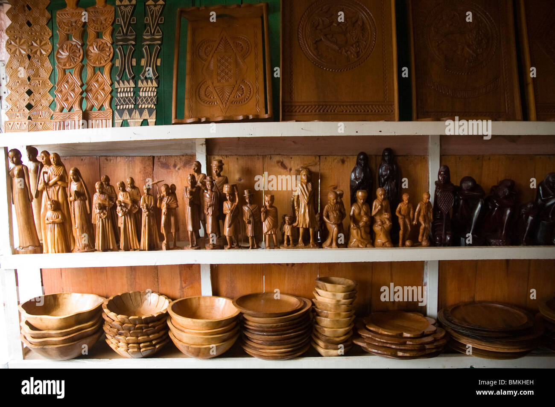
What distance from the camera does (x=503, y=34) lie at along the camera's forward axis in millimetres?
1549

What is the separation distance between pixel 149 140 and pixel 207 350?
953 millimetres

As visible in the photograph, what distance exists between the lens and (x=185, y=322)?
142 centimetres

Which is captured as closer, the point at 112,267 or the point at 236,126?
the point at 236,126

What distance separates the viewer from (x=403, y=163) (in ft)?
5.41

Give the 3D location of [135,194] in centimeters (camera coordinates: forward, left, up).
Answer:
(151, 64, 4)

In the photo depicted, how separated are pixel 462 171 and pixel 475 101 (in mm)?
333

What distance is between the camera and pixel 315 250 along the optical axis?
4.61ft

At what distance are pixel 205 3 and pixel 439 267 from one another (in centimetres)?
177

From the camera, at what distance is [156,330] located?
1469 mm

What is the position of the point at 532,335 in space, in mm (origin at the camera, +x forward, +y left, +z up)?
(1441, -1102, -569)

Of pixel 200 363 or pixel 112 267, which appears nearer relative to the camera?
pixel 200 363

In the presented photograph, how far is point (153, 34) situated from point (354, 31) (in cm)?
96

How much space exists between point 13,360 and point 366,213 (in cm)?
172

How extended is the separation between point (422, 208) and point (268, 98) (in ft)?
2.79

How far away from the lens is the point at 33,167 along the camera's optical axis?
150cm

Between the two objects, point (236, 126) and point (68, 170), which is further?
point (68, 170)

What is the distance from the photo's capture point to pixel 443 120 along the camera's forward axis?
1398 millimetres

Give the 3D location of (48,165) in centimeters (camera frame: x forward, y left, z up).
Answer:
(149, 102, 17)

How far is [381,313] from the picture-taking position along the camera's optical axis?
1677mm

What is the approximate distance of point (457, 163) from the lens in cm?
165
